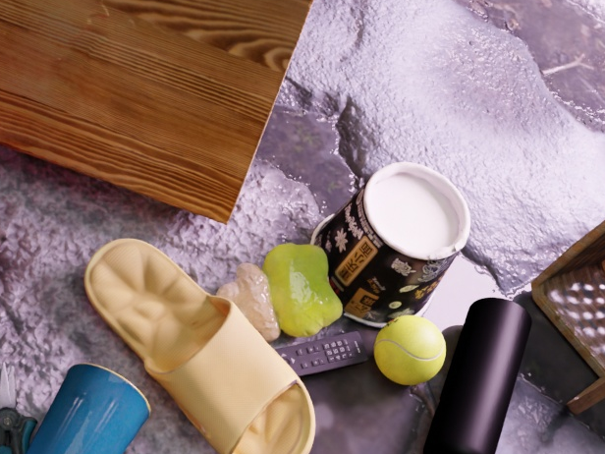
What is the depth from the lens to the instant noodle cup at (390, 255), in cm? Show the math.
Edge pixels: (343, 315), (466, 201)
Actual size parallel to the image plane ≈ 16.0 cm
Size in pixels = √((466 - 343)² + (315 - 201)²) = 168 px
Focal length ≈ 900 px
Depth = focal length × actual size / size in pixels = 900 × 16.0 / 168 = 85.7 cm
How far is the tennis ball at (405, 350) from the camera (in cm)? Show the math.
Edge pixels: (373, 350), (446, 350)
Actual size parallel to the image plane ≈ 6.8 cm
Size in pixels = 446 - 373 = 73 px
Depth = focal length × actual size / size in pixels = 900 × 6.8 / 73 = 83.8 cm
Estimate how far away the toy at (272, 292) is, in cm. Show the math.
Edge pixels: (225, 298), (321, 248)
Actual size parallel to the image plane ≈ 10.1 cm
Size in pixels = √((321 - 225)² + (298 - 248)²) = 108 px
Depth = focal length × actual size / size in pixels = 900 × 10.1 / 108 = 84.2 cm
